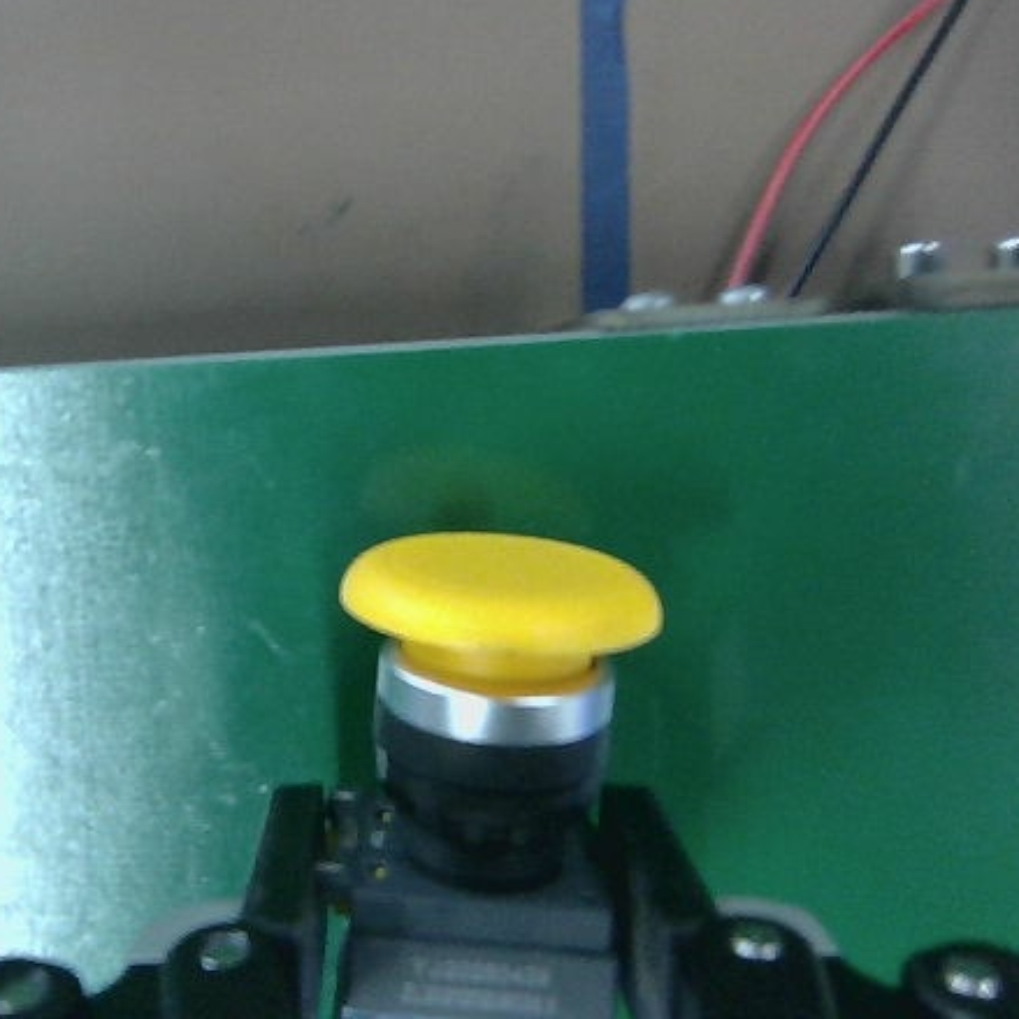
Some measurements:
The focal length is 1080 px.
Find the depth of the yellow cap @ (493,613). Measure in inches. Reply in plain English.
The estimated depth of the yellow cap @ (493,613) from the camera is 5.4 in.
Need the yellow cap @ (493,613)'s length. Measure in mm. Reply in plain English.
Taking its longest dimension, the yellow cap @ (493,613) measures about 41 mm.
